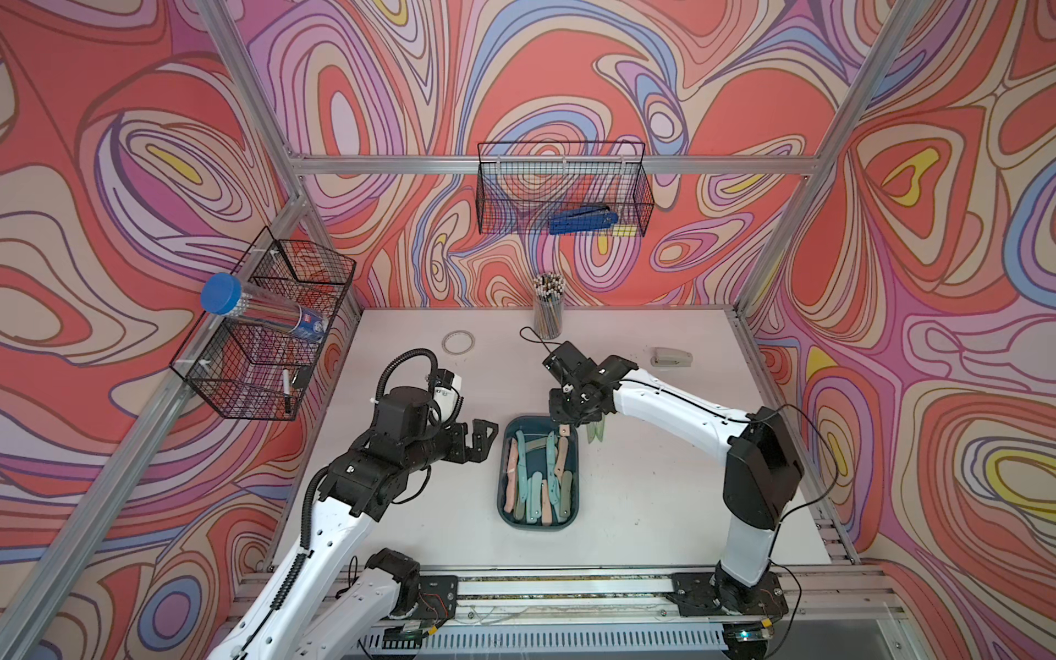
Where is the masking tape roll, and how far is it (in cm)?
(473, 342), 114.7 cm
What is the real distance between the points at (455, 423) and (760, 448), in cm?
43.5
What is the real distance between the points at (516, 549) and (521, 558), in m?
0.02
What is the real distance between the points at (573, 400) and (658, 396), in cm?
18.7
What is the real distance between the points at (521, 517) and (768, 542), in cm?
45.3
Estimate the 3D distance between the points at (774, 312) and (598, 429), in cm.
61.1
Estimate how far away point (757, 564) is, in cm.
59.4
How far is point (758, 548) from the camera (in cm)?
56.5
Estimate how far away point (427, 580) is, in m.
0.77
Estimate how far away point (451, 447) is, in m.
0.64
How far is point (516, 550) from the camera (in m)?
0.81
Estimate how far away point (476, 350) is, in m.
1.13
